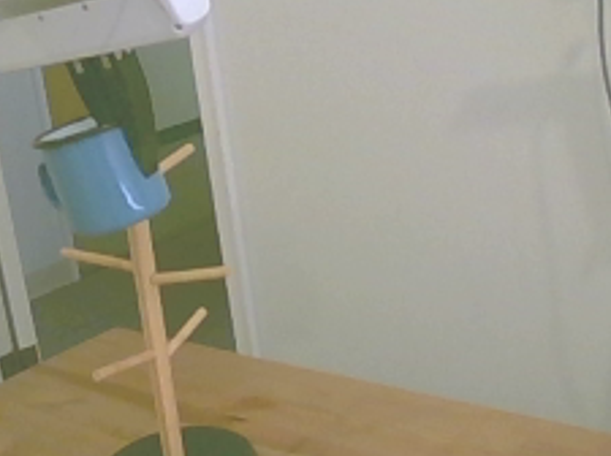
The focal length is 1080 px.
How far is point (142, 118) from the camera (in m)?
0.78
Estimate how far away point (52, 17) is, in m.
0.75
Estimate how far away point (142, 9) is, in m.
0.71
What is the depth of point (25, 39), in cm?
77.8
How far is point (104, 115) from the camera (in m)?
0.79
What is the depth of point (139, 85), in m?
0.78
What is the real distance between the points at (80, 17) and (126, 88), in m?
0.06
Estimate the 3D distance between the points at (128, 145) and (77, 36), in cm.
8.8
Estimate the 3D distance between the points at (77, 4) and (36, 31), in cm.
5.0
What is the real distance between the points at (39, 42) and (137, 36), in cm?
9.1
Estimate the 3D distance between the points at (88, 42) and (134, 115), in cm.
6.2
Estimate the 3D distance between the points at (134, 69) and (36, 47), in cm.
7.4
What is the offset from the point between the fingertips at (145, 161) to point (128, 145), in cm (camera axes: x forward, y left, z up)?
-1.6, 1.0, 1.1
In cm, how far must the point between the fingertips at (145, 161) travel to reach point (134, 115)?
4.4
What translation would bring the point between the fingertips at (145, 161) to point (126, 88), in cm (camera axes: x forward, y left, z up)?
-4.0, 0.8, 5.0
